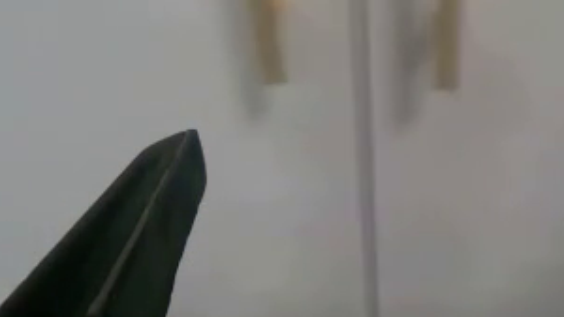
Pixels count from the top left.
closer one (point x=66, y=280, point x=438, y=286): Point x=66, y=280.
point x=454, y=104 depth estimate: 12 inches.
camera proximity point x=273, y=302 vs point x=442, y=259: Point x=442, y=259.
depth of point x=245, y=115: 13 inches.
point x=66, y=280 ↔ point x=438, y=286 distance: 14 inches.
point x=454, y=104 distance from point x=245, y=115: 4 inches.
